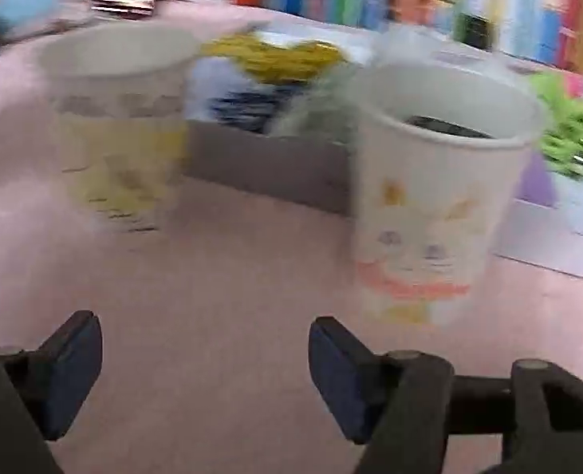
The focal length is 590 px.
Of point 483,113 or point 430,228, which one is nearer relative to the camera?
point 430,228

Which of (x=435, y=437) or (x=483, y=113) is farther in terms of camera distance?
(x=483, y=113)

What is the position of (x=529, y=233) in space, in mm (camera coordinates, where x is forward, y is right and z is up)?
(269, 114, 0)

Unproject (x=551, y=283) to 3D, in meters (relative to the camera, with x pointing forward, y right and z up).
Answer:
(0.271, 0.127, -0.025)

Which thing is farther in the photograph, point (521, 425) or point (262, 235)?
point (262, 235)

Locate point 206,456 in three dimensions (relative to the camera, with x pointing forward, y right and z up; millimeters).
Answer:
(186, -26, -73)

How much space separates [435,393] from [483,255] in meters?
0.141

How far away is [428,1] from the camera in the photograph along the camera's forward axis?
622mm

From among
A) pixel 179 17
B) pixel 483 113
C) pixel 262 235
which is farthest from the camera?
pixel 179 17

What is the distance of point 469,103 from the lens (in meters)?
0.238

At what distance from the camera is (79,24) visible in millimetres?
582

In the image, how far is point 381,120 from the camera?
19.5 cm

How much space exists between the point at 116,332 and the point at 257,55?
225 millimetres

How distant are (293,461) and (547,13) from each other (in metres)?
0.570

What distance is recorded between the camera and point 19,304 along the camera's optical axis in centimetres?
23.5

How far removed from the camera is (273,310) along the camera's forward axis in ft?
0.810

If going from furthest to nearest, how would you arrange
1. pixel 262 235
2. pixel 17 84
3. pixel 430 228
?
pixel 17 84, pixel 262 235, pixel 430 228

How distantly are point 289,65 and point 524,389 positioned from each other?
12.46 inches

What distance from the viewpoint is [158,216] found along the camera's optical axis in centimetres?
25.9

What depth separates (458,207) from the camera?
197mm

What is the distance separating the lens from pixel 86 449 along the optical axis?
7.17 inches

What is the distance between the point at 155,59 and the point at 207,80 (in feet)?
0.362

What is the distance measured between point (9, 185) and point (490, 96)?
10.16 inches
